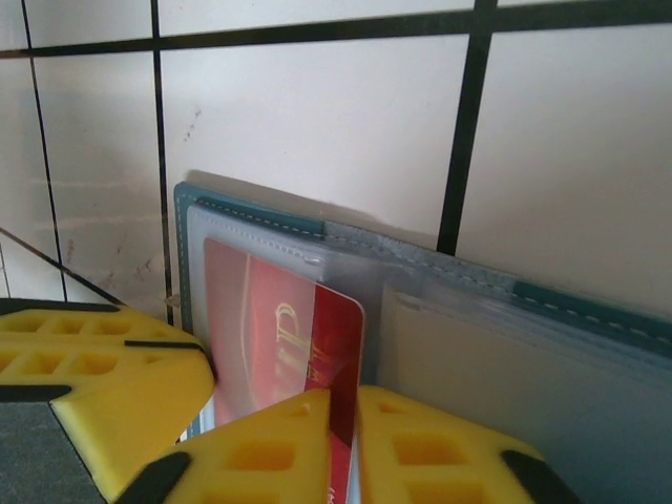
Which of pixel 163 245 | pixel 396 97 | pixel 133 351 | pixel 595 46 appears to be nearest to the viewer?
pixel 595 46

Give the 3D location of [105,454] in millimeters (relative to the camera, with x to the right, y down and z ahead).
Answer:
(-55, 48, 99)

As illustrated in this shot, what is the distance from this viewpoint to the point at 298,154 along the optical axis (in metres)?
0.099

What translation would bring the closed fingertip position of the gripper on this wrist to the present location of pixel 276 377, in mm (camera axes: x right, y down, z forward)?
(-17, -4, 11)

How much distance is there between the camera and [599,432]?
0.066 metres

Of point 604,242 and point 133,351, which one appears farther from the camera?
point 133,351

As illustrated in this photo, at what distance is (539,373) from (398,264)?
1.23 inches

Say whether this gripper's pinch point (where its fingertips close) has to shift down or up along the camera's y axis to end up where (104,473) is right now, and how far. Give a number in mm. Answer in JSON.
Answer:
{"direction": "down", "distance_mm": 18}

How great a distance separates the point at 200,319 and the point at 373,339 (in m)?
0.065

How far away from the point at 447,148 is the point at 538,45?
21mm

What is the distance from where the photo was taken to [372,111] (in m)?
0.085

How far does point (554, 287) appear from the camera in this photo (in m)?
0.070

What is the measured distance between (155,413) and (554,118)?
0.113 meters

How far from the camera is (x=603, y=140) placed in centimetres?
6.2

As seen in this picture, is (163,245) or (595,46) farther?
(163,245)

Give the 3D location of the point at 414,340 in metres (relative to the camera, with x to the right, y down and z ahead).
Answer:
(0.016, 0.017, 0.082)

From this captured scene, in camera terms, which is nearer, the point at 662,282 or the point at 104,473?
the point at 662,282

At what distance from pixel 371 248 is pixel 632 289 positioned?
0.151 feet

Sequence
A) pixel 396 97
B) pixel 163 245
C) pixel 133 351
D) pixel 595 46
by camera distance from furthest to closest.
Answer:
pixel 163 245
pixel 133 351
pixel 396 97
pixel 595 46

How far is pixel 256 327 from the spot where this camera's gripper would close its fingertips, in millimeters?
30

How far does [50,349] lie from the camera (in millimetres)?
110

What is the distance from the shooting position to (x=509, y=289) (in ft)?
0.242

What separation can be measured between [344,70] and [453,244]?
0.043 m

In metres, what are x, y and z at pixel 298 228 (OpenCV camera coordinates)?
(-0.009, -0.007, 0.098)

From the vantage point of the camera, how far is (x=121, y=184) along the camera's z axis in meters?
0.155

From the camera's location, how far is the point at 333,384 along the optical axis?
0.296 ft

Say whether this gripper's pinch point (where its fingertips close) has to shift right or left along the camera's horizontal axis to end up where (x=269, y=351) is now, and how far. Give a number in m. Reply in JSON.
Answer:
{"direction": "left", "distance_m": 0.019}
